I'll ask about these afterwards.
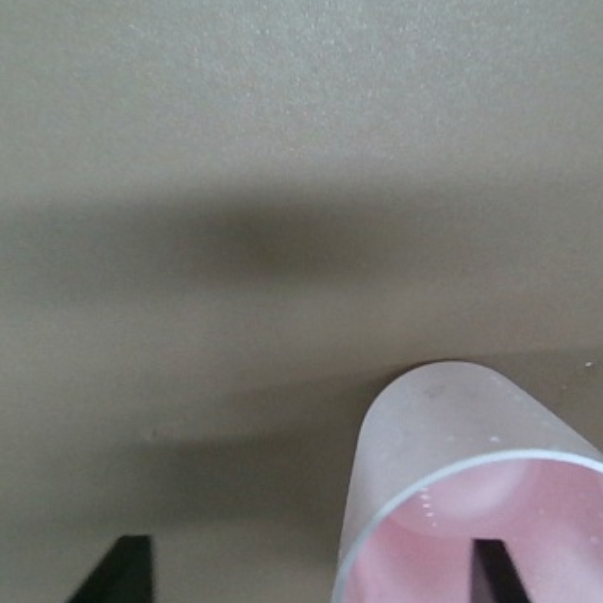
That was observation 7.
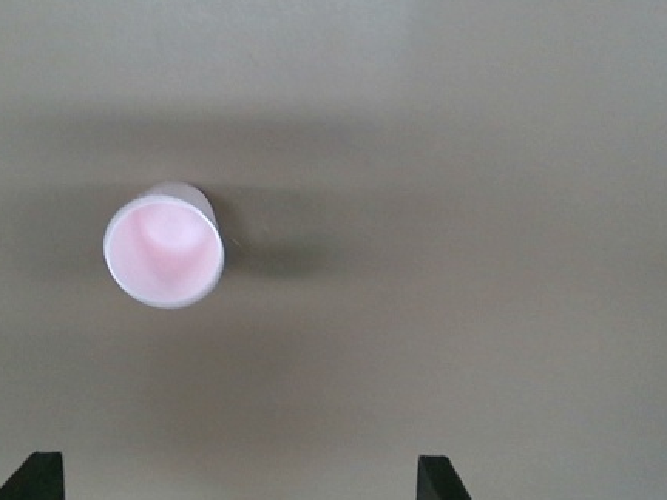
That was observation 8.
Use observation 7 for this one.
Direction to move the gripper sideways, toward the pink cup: right.
